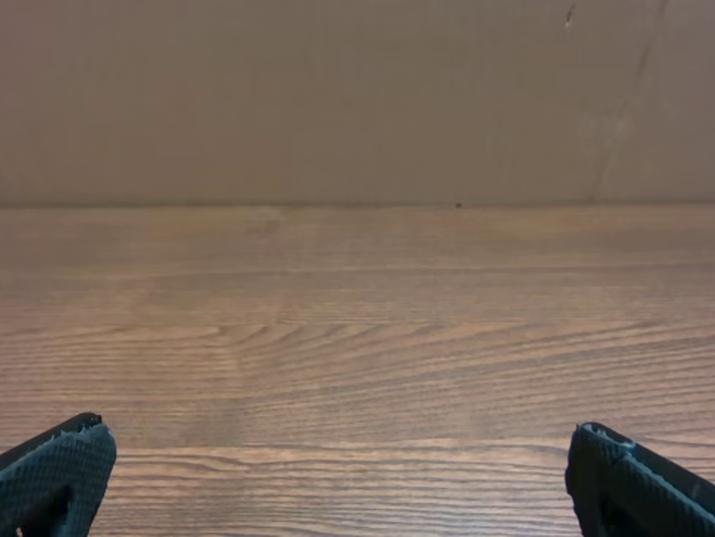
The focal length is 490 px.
Question: Please estimate how far point (353, 403) lies from point (160, 318). Give it in centimeters. A rough figure will do.
Answer: About 19 centimeters.

Question: Estimate depth: point (338, 179). Give it in centimeters. A rough figure will do.
Answer: About 60 centimeters.

Question: Estimate depth: point (335, 294). Give it in centimeters. A rough figure will do.
Answer: About 44 centimeters.

Question: Which is nearer in depth, point (245, 78) or point (160, 318)?
Answer: Point (160, 318).

Question: Estimate the camera's range to point (233, 485). Give it in centimeters. A rough figure will do.
Answer: About 27 centimeters.

Question: Has point (389, 369) got more than 20 centimeters of space between it and the camera?
Answer: Yes.

Question: Point (353, 403) — depth? Give it in centimeters. A rough figure will do.
Answer: About 33 centimeters.

Question: Point (389, 369) from point (338, 179), distance? Give it in centimeters. A rough figure will do.
Answer: About 31 centimeters.

